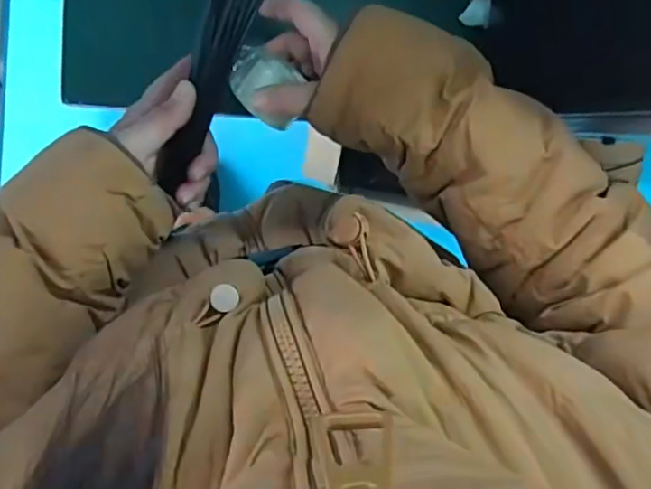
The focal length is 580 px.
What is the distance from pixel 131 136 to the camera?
1.142 feet

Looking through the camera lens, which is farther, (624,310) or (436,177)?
(436,177)

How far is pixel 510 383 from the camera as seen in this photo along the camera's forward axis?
0.228 m

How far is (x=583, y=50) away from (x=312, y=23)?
0.226 meters

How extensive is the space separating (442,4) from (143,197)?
325 millimetres

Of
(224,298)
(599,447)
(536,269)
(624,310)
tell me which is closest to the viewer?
(599,447)

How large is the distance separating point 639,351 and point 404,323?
115 millimetres

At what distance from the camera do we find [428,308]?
12.09 inches

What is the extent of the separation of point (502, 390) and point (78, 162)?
0.852 ft

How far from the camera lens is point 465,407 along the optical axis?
20.8 cm

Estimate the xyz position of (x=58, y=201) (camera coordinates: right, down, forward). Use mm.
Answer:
(-159, -26, 333)

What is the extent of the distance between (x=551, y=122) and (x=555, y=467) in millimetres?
236

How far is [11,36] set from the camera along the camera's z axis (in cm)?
101.5

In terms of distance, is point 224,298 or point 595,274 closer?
point 224,298

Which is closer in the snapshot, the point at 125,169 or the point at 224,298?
the point at 224,298

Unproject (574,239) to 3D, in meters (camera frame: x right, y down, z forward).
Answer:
(0.139, -0.005, 0.345)

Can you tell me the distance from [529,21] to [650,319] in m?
0.277

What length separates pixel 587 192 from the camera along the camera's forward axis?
0.347 m

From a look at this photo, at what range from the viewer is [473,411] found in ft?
0.679

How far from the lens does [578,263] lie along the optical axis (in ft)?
1.134

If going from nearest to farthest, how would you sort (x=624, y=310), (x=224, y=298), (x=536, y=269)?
(x=224, y=298) < (x=624, y=310) < (x=536, y=269)

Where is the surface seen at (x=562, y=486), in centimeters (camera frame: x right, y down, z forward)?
(6.9, 7.0, 18.8)

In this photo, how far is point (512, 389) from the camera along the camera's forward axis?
0.225 metres
